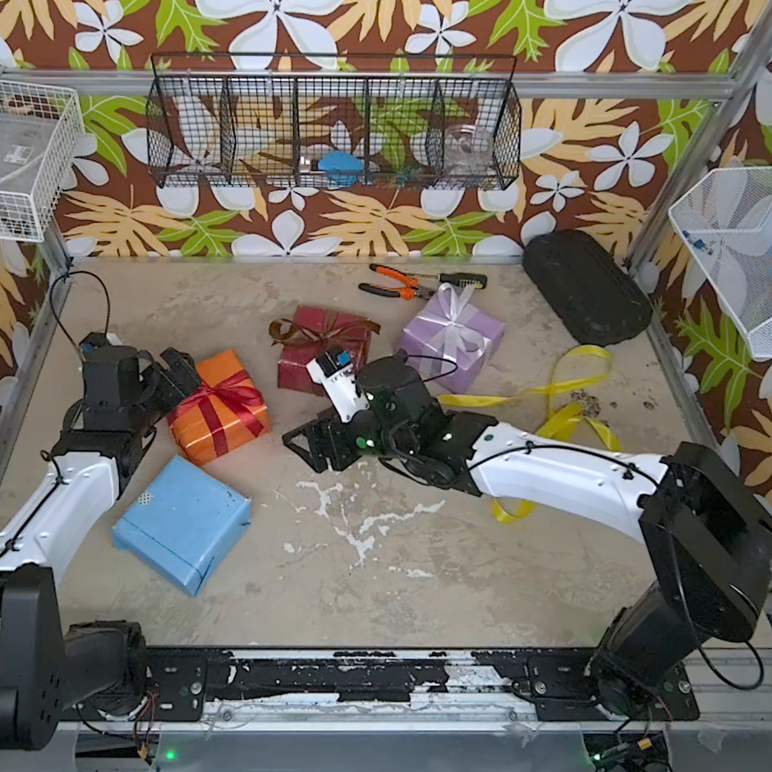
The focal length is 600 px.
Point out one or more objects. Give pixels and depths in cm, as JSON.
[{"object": "blue gift box", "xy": [182, 524], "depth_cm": 82.3}, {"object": "black base rail", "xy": [296, 686], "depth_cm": 76.4}, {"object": "brown ribbon bow", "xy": [282, 329], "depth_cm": 102.1}, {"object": "white ribbon bow", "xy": [454, 307], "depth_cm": 103.2}, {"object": "blue item in basket", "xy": [339, 166], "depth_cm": 96.1}, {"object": "orange handled pliers", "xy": [411, 289], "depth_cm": 115.9}]
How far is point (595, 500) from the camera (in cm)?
51.0
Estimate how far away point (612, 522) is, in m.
0.508
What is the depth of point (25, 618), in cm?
41.9
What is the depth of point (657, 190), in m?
1.141
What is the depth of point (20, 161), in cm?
86.5
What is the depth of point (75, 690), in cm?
54.1
